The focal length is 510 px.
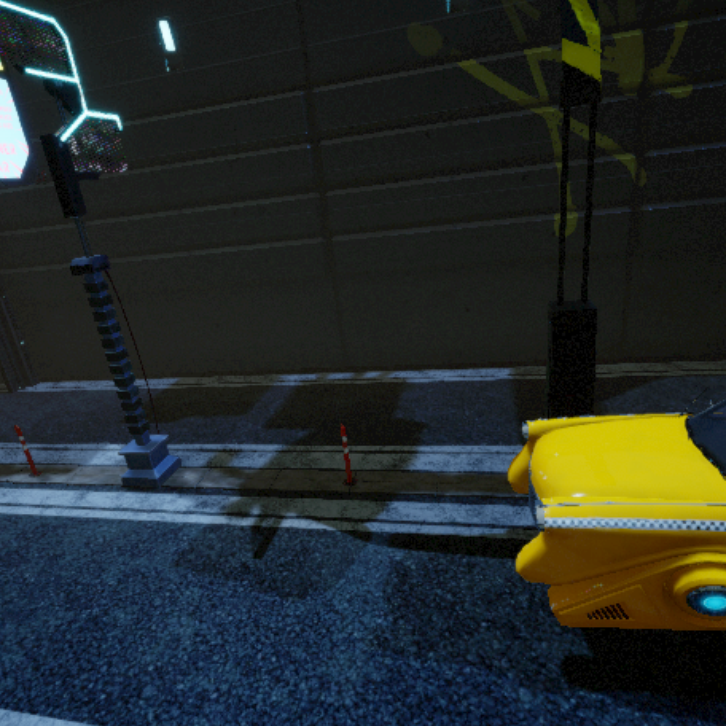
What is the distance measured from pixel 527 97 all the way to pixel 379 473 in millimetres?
7181

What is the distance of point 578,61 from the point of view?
209 inches

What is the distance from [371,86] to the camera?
9865 millimetres

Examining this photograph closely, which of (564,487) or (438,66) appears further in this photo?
(438,66)

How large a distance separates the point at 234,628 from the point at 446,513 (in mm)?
2944

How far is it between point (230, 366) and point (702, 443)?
10.6 m

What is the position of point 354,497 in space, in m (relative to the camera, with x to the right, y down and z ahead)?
(-0.13, 1.94, 7.23)

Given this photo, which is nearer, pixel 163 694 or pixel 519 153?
pixel 163 694

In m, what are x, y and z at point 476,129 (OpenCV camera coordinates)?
(2.11, -4.33, 9.77)

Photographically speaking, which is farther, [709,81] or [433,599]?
[709,81]

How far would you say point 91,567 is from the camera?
631 cm

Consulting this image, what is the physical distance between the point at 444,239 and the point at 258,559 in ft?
23.7

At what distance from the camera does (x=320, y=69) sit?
1013 cm

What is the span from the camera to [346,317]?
11.8 meters

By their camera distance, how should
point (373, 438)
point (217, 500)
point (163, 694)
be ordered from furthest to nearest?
1. point (373, 438)
2. point (217, 500)
3. point (163, 694)

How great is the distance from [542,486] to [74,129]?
744cm

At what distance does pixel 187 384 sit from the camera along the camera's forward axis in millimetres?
12512

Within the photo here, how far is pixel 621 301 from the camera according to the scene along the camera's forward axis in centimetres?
1050

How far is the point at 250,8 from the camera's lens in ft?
32.9

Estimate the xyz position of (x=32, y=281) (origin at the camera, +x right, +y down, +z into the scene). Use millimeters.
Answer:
(-8471, -2073, 12895)

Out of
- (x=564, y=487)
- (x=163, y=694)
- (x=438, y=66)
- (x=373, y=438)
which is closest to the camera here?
(x=564, y=487)

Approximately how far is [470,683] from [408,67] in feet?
33.3

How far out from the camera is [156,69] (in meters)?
10.7
